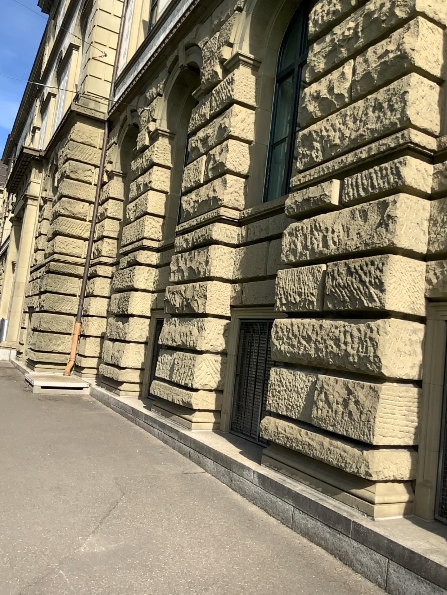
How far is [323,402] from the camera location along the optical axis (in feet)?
14.0

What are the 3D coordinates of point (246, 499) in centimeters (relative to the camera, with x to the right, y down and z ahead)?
(22, 192, 455)

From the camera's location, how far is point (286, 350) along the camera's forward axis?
492cm

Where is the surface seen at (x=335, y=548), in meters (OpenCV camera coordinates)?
(0.84, 1.93, 3.70)

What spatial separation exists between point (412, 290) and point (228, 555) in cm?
242

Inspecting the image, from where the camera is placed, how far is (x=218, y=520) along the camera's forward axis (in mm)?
4094

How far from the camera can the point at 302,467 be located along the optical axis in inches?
179

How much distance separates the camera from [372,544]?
3451 millimetres

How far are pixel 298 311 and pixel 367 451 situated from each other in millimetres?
1489

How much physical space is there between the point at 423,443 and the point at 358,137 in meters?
2.72

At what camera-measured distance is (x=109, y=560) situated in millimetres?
3291

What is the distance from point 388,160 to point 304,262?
1.20 m

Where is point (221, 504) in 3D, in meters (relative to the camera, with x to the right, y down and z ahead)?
(-0.01, 1.91, 4.42)

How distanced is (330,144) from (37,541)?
4.20 m

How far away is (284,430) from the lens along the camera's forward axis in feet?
15.7

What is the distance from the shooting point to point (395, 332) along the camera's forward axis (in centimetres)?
388

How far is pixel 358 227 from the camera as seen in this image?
4.29 meters
